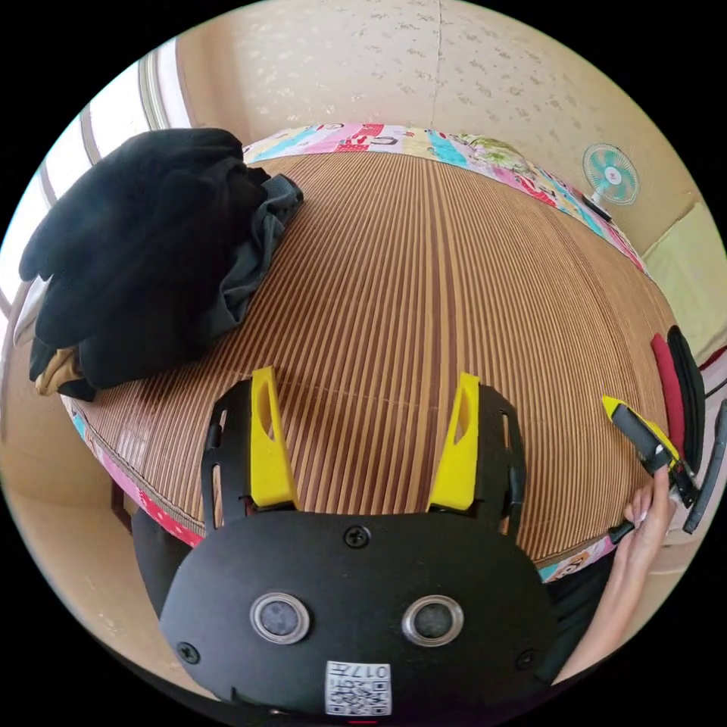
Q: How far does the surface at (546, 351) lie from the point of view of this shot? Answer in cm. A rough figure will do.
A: around 17 cm
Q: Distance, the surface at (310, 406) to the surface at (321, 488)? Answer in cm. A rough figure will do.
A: around 6 cm
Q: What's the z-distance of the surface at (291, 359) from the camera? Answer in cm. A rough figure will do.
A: around 17 cm
